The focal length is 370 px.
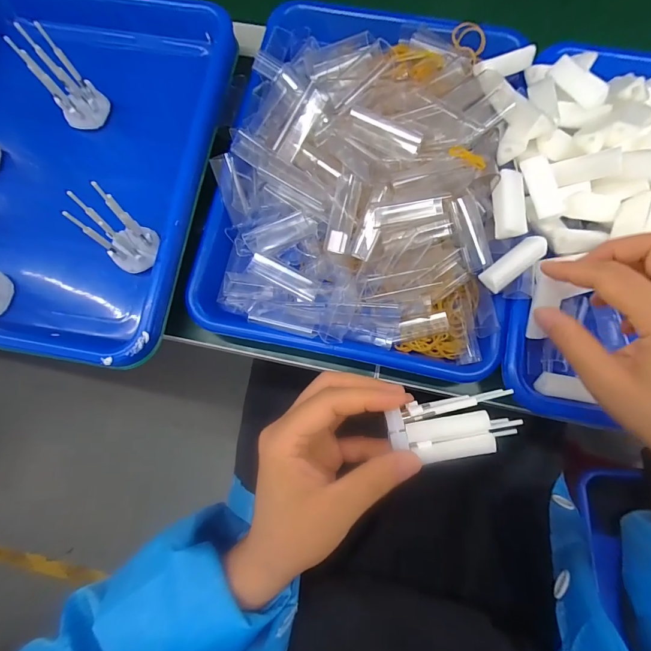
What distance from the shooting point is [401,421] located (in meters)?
0.211

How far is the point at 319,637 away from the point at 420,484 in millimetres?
175

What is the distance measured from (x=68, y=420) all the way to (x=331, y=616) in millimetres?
1072

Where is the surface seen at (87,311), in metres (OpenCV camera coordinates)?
(-0.202, -0.012, 0.311)

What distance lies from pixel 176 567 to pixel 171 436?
101.7 centimetres

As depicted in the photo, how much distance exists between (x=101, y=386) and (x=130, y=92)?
81.0cm

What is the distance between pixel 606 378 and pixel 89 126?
1.459ft

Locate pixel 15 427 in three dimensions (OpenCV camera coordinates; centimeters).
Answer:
(-86.9, 28.7, 102.8)

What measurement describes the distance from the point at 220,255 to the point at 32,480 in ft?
3.718

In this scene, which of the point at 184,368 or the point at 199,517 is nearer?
the point at 199,517

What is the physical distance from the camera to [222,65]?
336mm

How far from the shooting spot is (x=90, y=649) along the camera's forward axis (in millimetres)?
226

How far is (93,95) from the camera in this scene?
0.321 metres

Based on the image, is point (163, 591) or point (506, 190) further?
point (506, 190)

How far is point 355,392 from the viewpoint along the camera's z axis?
0.700ft

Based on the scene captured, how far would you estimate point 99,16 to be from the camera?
345 millimetres

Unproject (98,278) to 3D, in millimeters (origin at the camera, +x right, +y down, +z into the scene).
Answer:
(-241, -50, 389)

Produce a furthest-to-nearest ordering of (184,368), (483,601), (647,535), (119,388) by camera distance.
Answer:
1. (184,368)
2. (119,388)
3. (483,601)
4. (647,535)

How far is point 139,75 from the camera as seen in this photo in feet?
1.288

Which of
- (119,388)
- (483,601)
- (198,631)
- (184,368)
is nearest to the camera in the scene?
(198,631)

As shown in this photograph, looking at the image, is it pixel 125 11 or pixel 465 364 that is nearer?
pixel 465 364

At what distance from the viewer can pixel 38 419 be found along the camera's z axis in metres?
0.998

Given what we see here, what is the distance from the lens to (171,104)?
0.424 metres
